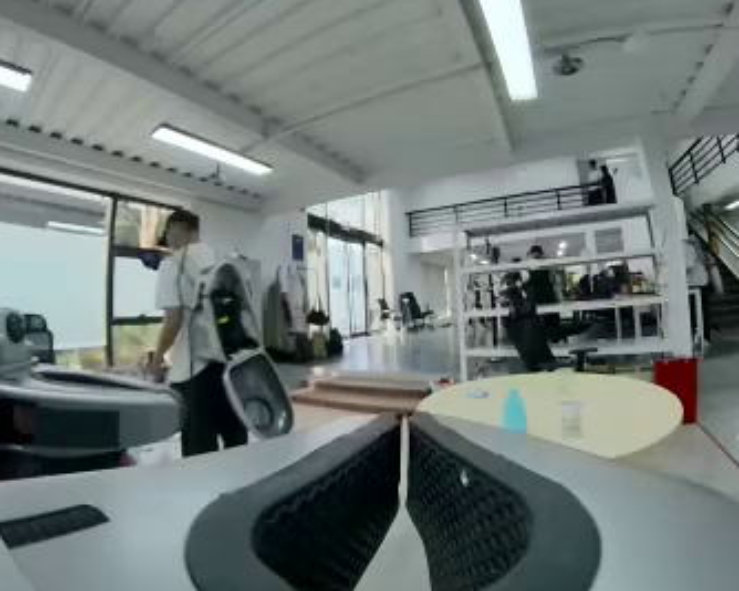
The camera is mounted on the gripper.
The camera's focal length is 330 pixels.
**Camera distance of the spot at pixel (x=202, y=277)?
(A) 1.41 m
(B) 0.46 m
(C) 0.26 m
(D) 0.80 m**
A

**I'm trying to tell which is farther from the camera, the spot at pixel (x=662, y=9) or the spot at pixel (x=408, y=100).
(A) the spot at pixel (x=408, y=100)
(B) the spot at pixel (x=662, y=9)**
A

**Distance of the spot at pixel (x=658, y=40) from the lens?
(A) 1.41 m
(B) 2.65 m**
A

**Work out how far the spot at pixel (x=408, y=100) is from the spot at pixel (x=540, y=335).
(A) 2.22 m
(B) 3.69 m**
A

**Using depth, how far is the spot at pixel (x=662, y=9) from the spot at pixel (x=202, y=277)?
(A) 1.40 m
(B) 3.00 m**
B

